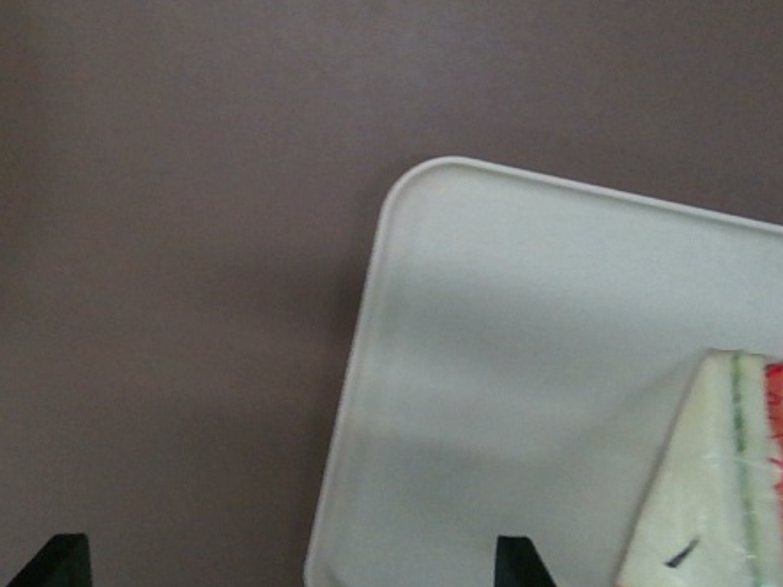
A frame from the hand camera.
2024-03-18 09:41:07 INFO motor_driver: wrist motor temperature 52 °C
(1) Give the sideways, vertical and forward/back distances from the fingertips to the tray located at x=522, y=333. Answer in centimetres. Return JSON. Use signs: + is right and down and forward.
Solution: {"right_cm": 10.1, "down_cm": -1.6, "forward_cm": 18.9}
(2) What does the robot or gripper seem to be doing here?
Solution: Possibly picking or placing a wrapped item
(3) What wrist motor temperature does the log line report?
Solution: The log line reports a wrist motor temperature of 52 °C.
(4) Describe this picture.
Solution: A white tray with rounded corners sits on a brownish surface, holding a pale wedge-shaped item in clear wrap with a green stripe and a red part, while two dark gripper tips show at the bottom edge.
